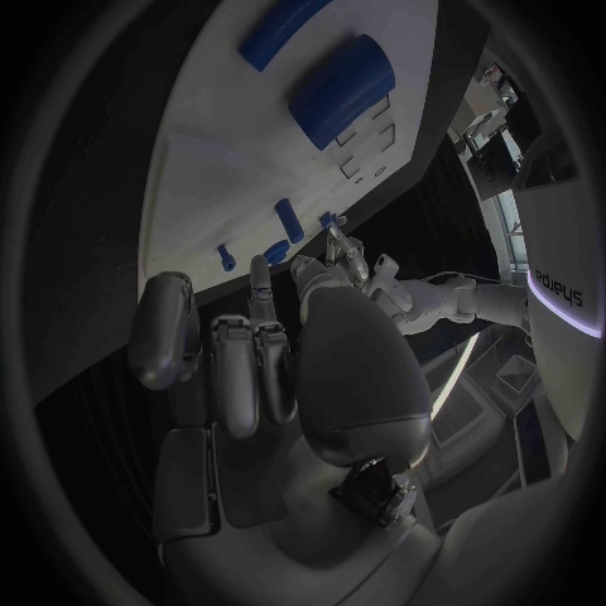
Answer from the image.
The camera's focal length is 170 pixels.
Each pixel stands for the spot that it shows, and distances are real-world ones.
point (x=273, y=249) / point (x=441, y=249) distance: 1412 mm
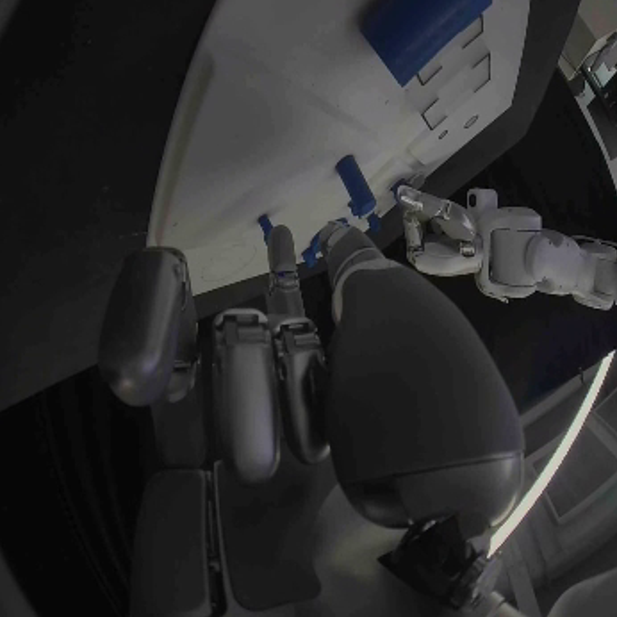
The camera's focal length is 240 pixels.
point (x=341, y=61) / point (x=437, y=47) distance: 51 mm
